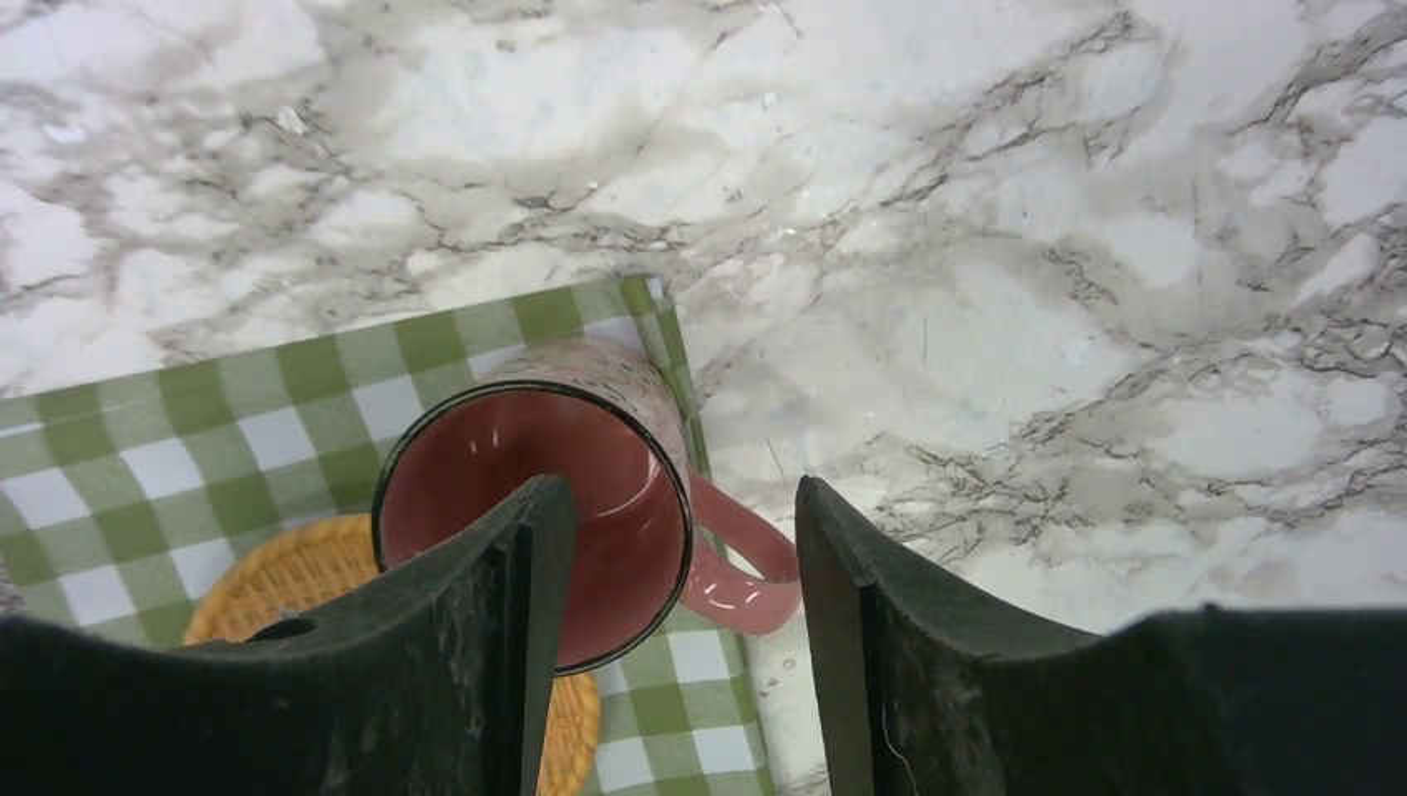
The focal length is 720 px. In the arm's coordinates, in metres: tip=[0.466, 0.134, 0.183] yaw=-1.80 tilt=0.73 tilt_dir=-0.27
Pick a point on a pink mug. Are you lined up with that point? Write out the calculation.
Pink mug: pixel (564, 430)
Spot straight below the gripper: (683, 432)
Offset right in the image ≈ -0.048 m
Offset up in the image ≈ -0.012 m
Image right, in the arm's axes = (cos(yaw), sin(yaw)) = (cos(-1.80), sin(-1.80)) = (-0.227, -0.974)
Image up, in the arm's axes = (-sin(yaw), cos(yaw)) = (0.974, -0.227)
Move = offset right × image right + offset up × image up = -0.048 × (-0.227, -0.974) + (-0.012) × (0.974, -0.227) = (-0.001, 0.049) m
New position = tip + move = (0.466, 0.134) + (-0.001, 0.049) = (0.465, 0.183) m
Length of the move = √((-0.001)² + 0.049²) = 0.049 m
Lined up (within 0.02 m)? 0.049 ≥ 0.02, so no
